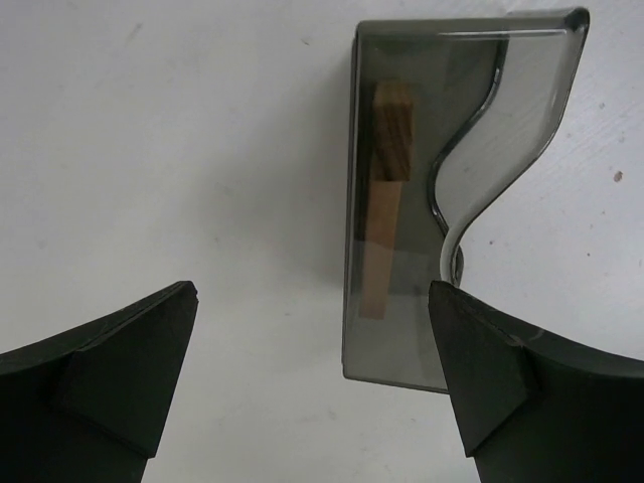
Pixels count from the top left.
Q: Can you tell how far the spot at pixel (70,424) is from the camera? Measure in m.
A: approx. 0.079 m
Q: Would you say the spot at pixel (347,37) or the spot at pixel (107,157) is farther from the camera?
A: the spot at pixel (107,157)
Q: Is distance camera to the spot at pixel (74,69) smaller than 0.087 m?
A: nope
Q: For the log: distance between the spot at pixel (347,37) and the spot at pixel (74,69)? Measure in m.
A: approx. 0.136 m
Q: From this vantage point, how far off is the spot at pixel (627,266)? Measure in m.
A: approx. 0.229 m
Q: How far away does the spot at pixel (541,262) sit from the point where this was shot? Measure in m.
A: approx. 0.231 m
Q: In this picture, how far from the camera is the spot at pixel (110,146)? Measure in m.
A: approx. 0.213 m
